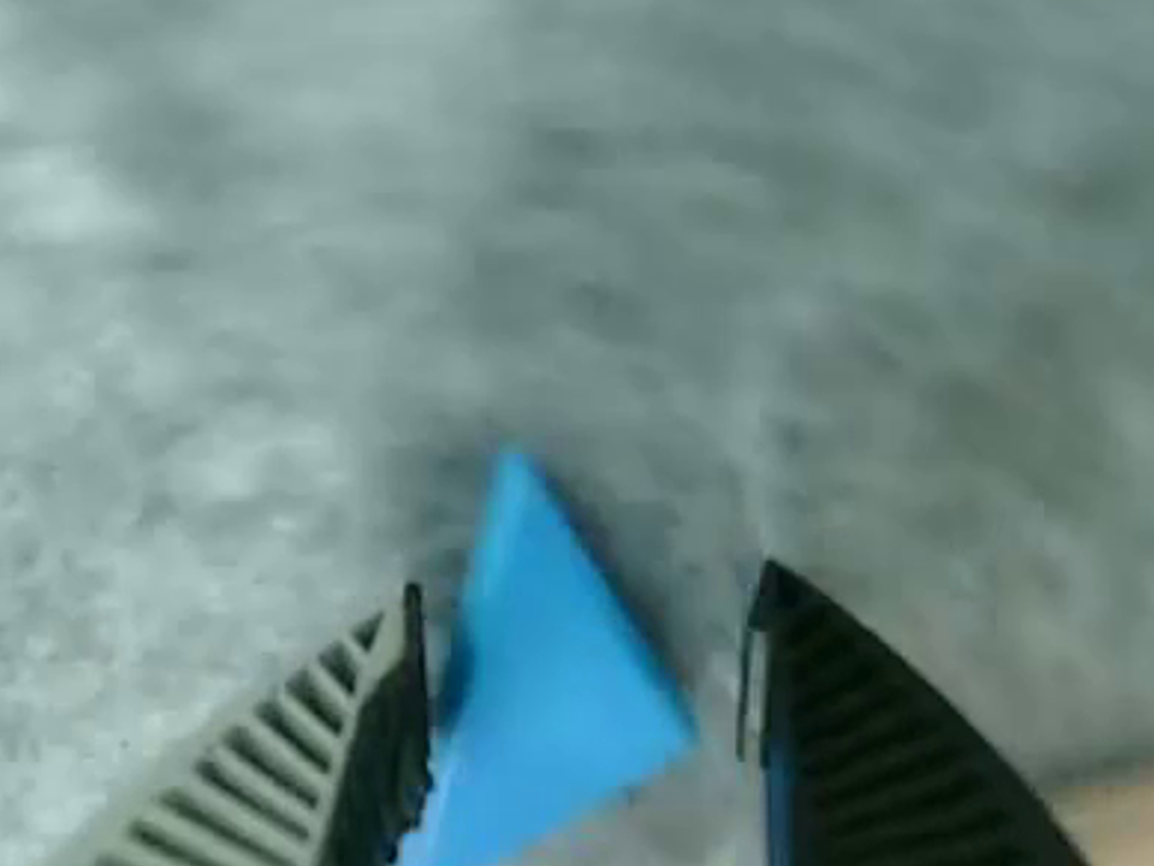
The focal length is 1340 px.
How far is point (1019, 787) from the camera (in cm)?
9.9
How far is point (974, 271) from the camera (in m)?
0.12
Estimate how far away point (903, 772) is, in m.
0.10
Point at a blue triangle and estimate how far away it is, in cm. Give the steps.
Pixel: (559, 713)
Edges: (443, 677), (691, 736)
Span in pixels = sqrt((691 - 443)^2 + (736 - 677)^2) = 255 px
Physical span ≈ 2.5 cm
Depth = focal length * physical span / span in pixels = 1340 * 2.5 / 255 = 13.1 cm
